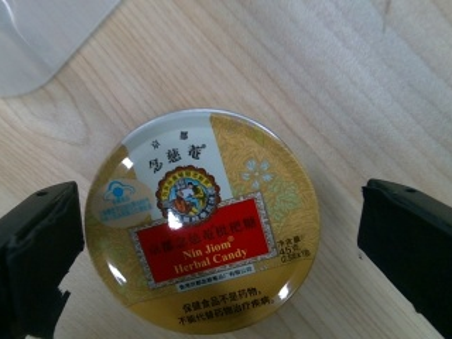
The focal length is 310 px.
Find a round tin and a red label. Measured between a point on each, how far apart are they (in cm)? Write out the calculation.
Round tin: at (202, 218), depth ≈ 9.1 cm
Red label: at (187, 250), depth ≈ 9.3 cm
Gap across the image ≈ 1.1 cm
Depth gap = 9.3 - 9.1 = 0.2 cm
Straight-line distance = √(gap across the image² + depth gap²) = √(1.1² + 0.2²) = 1.1 cm
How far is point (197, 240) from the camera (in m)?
0.092
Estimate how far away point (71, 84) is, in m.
0.106
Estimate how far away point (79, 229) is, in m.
0.086
